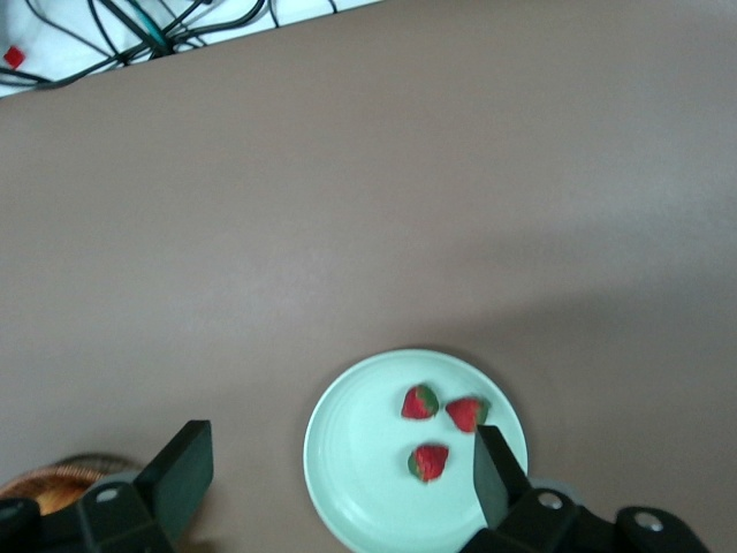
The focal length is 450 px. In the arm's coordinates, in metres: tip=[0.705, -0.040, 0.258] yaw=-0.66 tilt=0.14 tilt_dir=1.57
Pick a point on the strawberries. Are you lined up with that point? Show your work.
Strawberries: at (420, 401)
Spot straight below the gripper: (383, 356)
Offset right in the image ≈ 0.032 m
Offset up in the image ≈ -0.038 m
Image right, in the arm's axes = (cos(yaw), sin(yaw)) = (cos(-0.66), sin(-0.66)) = (0.790, -0.613)
Image up, in the arm's axes = (-sin(yaw), cos(yaw)) = (0.613, 0.790)
Move = offset right × image right + offset up × image up = 0.032 × (0.790, -0.613) + (-0.038) × (0.613, 0.790) = (0.002, -0.050) m
Goal = tip + move = (0.705, -0.040) + (0.002, -0.050) = (0.707, -0.090) m
Distance to move = √(0.002² + (-0.050)²) = 0.050 m
Lined up (within 0.02 m)? 0.050 ≥ 0.02, so no
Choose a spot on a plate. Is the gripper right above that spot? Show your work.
Plate: at (358, 454)
Spot straight below the gripper: (383, 356)
Offset right in the image ≈ -0.027 m
Offset up in the image ≈ -0.097 m
Image right, in the arm's axes = (cos(yaw), sin(yaw)) = (cos(-0.66), sin(-0.66)) = (0.790, -0.613)
Image up, in the arm's axes = (-sin(yaw), cos(yaw)) = (0.613, 0.790)
Move = offset right × image right + offset up × image up = -0.027 × (0.790, -0.613) + (-0.097) × (0.613, 0.790) = (-0.081, -0.060) m
Goal = tip + move = (0.705, -0.040) + (-0.081, -0.060) = (0.624, -0.100) m
Distance to move = √((-0.081)² + (-0.060)²) = 0.101 m
Lined up (within 0.02 m)? 0.101 ≥ 0.02, so no
